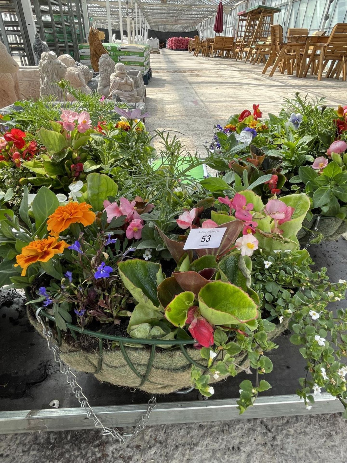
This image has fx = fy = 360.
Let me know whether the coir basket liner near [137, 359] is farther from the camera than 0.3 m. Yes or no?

Yes.

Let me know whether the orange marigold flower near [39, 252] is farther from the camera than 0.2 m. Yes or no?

Yes.

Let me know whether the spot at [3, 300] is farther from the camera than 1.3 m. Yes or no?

No.

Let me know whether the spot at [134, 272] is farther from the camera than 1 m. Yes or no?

No.

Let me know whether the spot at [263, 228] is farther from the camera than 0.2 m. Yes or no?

Yes.

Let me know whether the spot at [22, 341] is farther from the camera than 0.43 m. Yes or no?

Yes.

